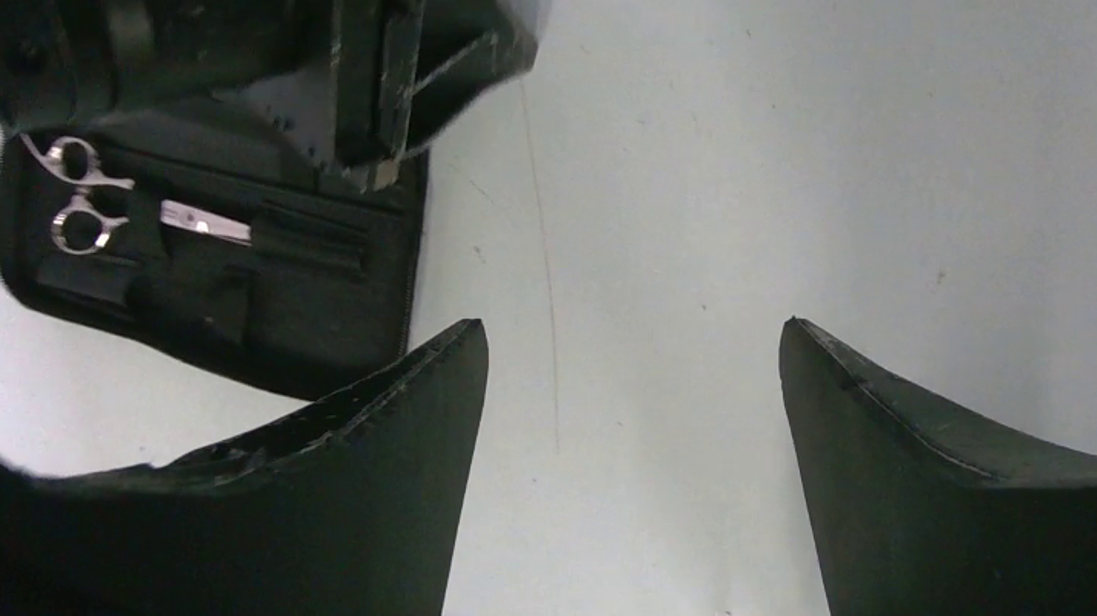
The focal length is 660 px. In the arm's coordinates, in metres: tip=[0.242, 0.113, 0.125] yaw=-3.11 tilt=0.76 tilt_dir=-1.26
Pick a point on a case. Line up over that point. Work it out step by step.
Case: at (287, 310)
Going straight down, the gripper lands at: (707, 257)
Offset right in the picture ≈ -0.187 m
Offset up in the picture ≈ -0.030 m
Picture right, in the arm's axes = (cos(yaw), sin(yaw)) = (cos(-3.11), sin(-3.11)) = (-1.000, -0.032)
Picture up, in the arm's axes = (-sin(yaw), cos(yaw)) = (0.032, -1.000)
Move = offset right · picture right + offset up · picture up = -0.187 · (-1.000, -0.032) + (-0.030) · (0.032, -1.000) = (0.186, 0.036) m
Target = tip + move = (0.242, 0.113) + (0.186, 0.036) = (0.428, 0.149) m
Distance to move = √(0.186² + 0.036²) = 0.189 m
Lined up before the move (within 0.02 m)? 0.189 ≥ 0.02, so no
